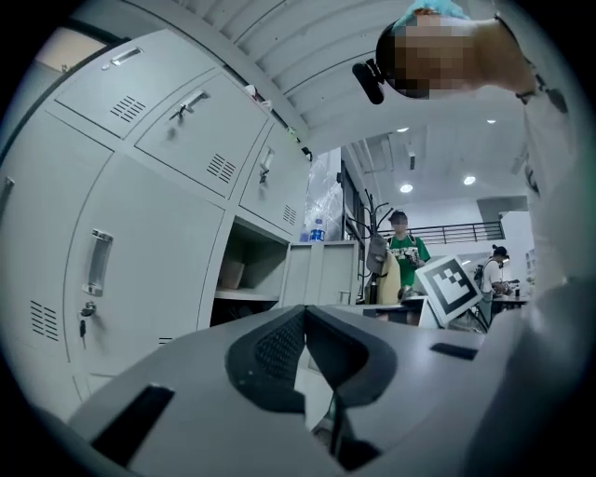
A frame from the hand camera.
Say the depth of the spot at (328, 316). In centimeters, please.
The depth is 9.3 cm.
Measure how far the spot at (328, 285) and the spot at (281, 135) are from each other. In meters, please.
Somewhere around 0.620 m.
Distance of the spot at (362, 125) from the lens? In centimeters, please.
The depth is 107.5 cm.
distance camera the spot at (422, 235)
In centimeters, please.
Maybe 469.6 cm.
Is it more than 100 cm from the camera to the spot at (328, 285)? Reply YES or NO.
NO
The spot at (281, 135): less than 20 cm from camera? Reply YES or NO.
NO
